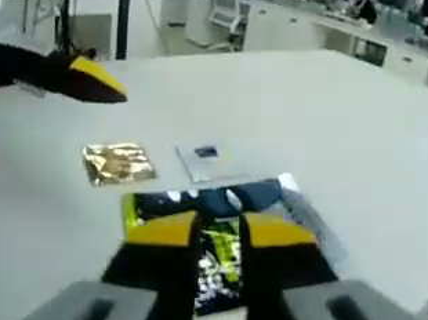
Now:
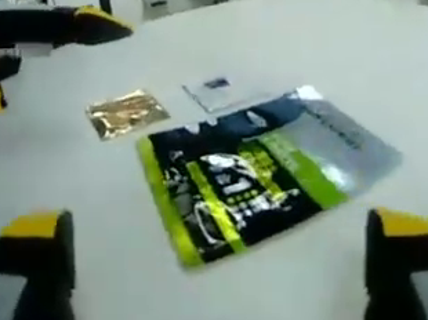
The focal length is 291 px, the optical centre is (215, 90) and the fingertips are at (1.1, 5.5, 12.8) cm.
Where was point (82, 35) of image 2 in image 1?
[74, 88]
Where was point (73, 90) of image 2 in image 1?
[73, 124]
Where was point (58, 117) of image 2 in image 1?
[55, 151]
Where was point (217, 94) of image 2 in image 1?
[204, 164]
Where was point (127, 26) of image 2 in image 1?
[121, 92]
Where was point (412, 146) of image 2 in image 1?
[366, 255]
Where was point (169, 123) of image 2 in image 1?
[155, 184]
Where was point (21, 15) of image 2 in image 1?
[19, 53]
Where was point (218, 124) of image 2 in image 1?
[198, 197]
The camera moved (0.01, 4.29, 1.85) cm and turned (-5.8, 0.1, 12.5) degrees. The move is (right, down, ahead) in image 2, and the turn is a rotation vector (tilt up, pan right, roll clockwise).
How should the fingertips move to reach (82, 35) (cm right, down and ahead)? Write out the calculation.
In image 1: (74, 88)
Lens distortion: too large to triangulate
Depth by eye ≈ 20.5 cm
Right of the camera ≈ -10.3 cm
Down from the camera ≈ -4.3 cm
From the fingertips = (right, down, depth) - fingertips = (-10.3, -4.3, 20.5) - (1.1, 5.5, 12.8) = (-11.4, -9.8, 7.7) cm
Between the fingers? no
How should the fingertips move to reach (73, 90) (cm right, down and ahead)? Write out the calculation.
In image 1: (73, 124)
Lens distortion: too large to triangulate
Depth by eye ≈ 30.7 cm
Right of the camera ≈ -16.3 cm
Down from the camera ≈ 0.0 cm
From the fingertips = (right, down, depth) - fingertips = (-16.3, 0.0, 30.7) - (1.1, 5.5, 12.8) = (-17.4, -5.5, 17.9) cm
Between the fingers? no
